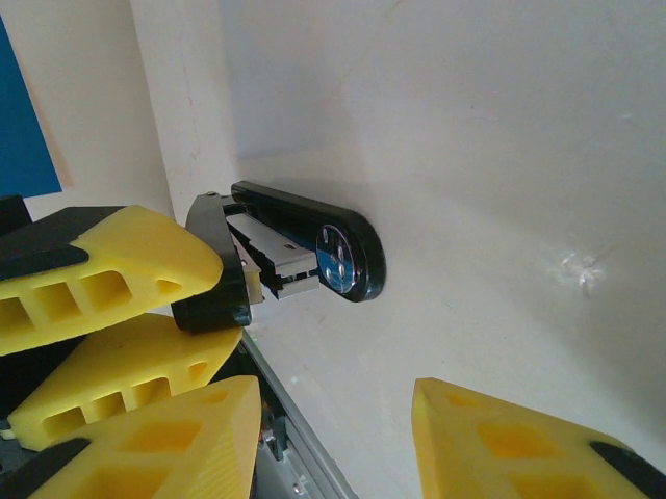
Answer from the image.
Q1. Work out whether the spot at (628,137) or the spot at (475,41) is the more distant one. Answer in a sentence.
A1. Ranking the spot at (628,137) and the spot at (475,41) by depth, the farther comes out as the spot at (475,41).

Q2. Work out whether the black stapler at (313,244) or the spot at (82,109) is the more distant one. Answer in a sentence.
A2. Ranking the black stapler at (313,244) and the spot at (82,109) by depth, the farther comes out as the spot at (82,109).

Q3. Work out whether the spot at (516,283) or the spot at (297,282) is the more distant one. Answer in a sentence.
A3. Ranking the spot at (516,283) and the spot at (297,282) by depth, the farther comes out as the spot at (297,282).

